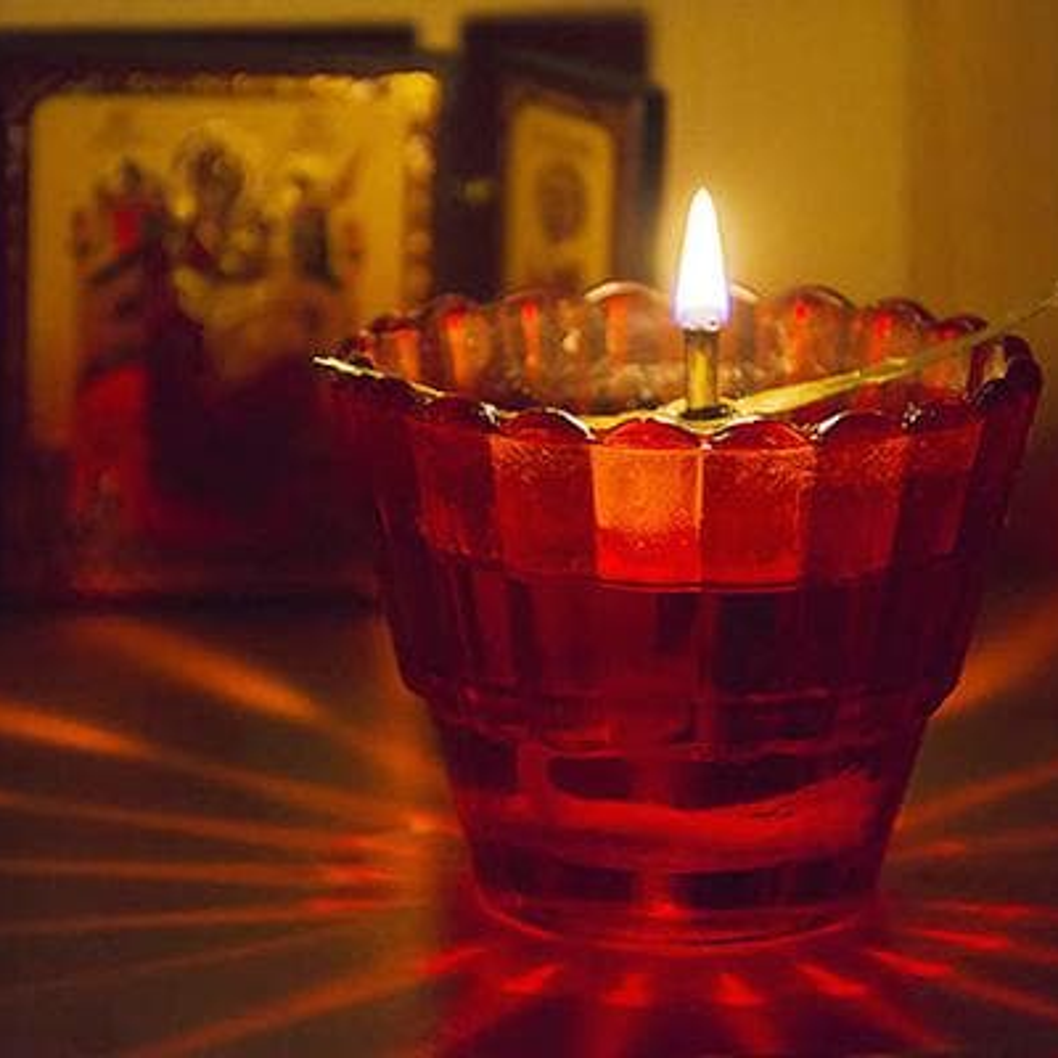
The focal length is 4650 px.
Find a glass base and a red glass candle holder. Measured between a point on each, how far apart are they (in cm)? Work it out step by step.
Glass base: at (678, 831), depth ≈ 51.5 cm
Red glass candle holder: at (678, 591), depth ≈ 50.5 cm
Offset across the image ≈ 2.7 cm
Depth offset = 51.5 - 50.5 = 1.0 cm
Distance = √(offset across the image² + depth offset²) = √(2.7² + 1.0²) = 2.9 cm
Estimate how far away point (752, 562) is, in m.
0.503
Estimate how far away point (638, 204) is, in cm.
64.0
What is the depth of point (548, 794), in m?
0.518
